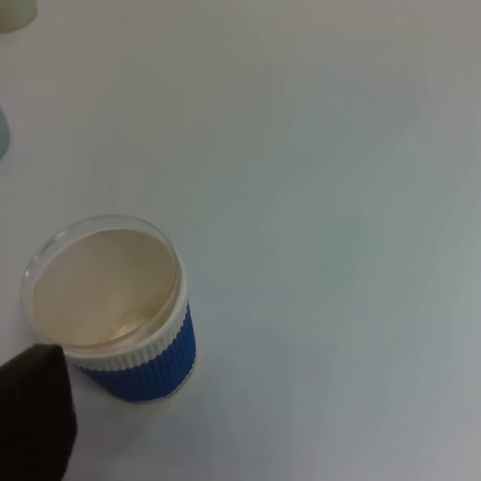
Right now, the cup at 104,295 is 21.2 cm from the gripper tips.
